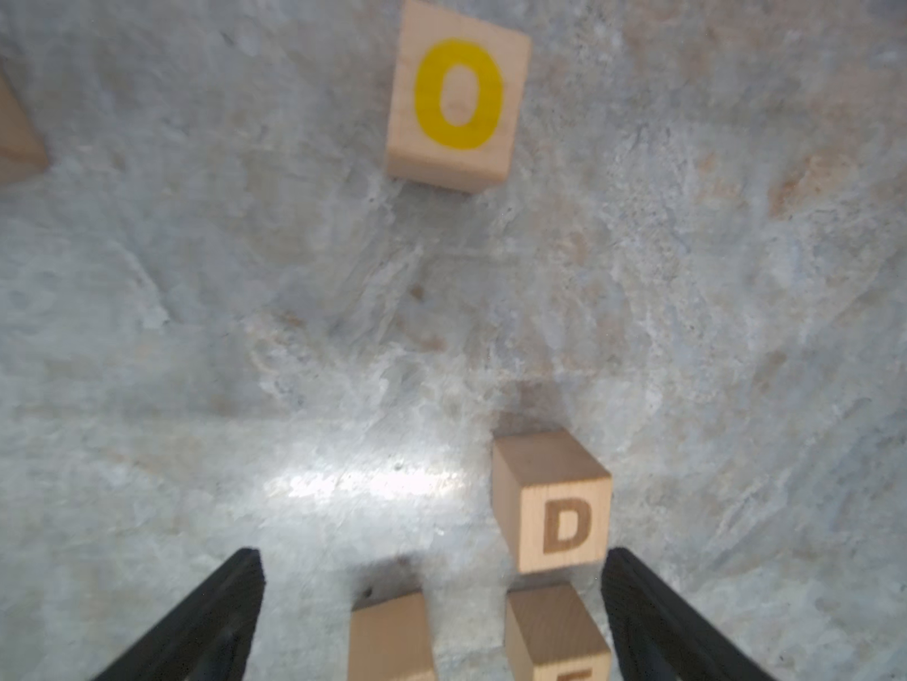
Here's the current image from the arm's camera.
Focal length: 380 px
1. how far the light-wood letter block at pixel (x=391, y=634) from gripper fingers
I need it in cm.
6.6 cm
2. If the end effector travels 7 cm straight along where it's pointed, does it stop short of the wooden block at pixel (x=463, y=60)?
no
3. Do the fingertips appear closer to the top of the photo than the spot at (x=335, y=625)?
yes
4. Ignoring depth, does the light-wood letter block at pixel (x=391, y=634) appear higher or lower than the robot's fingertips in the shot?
lower
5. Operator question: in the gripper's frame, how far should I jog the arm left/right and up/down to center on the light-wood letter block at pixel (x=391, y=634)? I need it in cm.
left: 1.6 cm, down: 6.2 cm
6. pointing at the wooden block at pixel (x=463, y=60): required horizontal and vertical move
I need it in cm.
right: 0.6 cm, up: 10.3 cm
